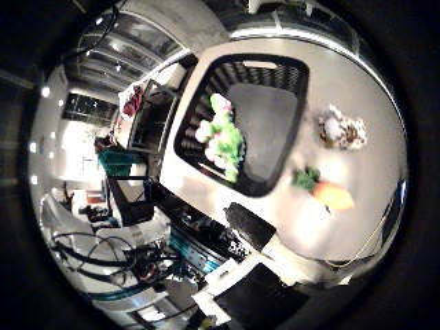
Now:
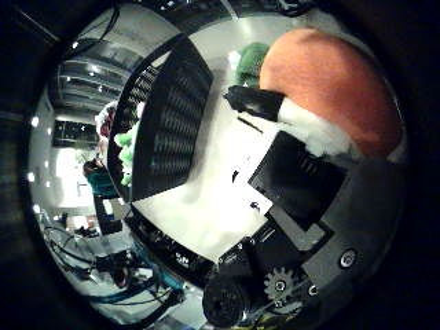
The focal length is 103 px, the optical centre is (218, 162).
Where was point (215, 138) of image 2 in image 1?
[298, 152]
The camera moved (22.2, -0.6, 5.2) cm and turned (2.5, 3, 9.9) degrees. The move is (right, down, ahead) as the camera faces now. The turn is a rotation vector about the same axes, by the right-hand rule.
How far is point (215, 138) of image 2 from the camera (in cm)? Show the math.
In image 1: (298, 152)
Lens distortion: too large to triangulate
Depth by eye ≈ 21.8 cm
